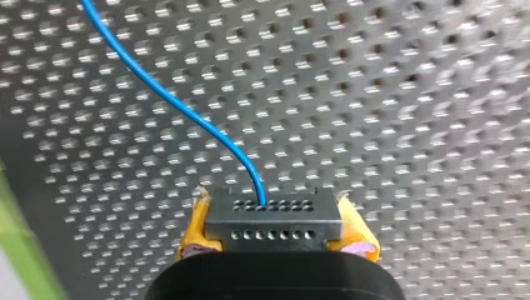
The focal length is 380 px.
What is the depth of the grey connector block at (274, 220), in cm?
11.3
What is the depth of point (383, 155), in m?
0.25
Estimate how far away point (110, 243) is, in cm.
33.3
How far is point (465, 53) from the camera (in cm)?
21.3
